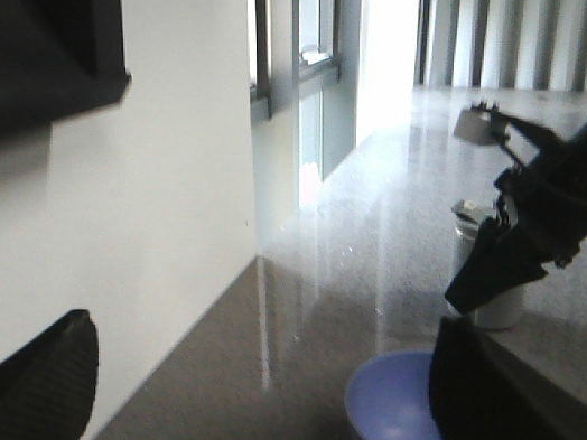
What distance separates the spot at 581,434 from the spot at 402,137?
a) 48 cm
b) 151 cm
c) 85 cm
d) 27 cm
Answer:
b)
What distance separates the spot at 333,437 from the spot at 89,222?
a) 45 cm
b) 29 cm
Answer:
b)
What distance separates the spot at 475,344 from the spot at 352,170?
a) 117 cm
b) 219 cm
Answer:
a)
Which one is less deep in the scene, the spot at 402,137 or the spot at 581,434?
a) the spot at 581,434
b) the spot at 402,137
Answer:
a)
